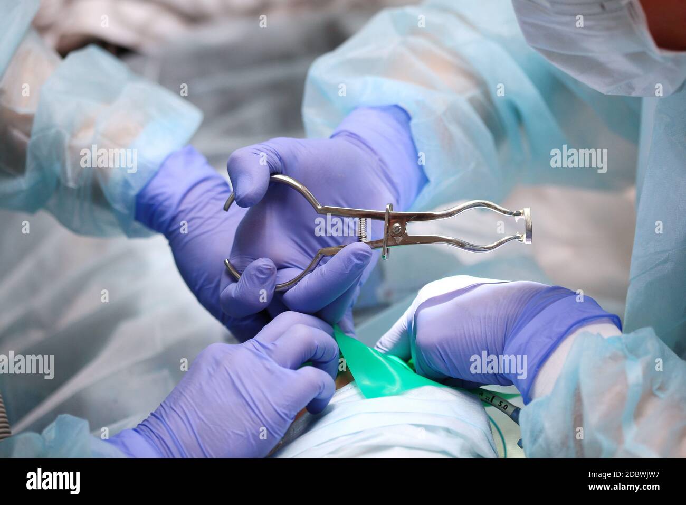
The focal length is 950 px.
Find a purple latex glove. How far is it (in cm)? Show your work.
Pixel: (487, 329)
Endpoints: (378, 342), (617, 317)
Span in the image = sqrt((617 - 378)^2 + (342 - 317)^2) = 240 px
Physical span ≈ 13.5 cm
Distance from the camera = focal length * physical span / span in the image = 950 * 13.5 / 240 = 53.4 cm
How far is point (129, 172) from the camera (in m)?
0.653
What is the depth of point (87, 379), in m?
0.664
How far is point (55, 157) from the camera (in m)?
0.657
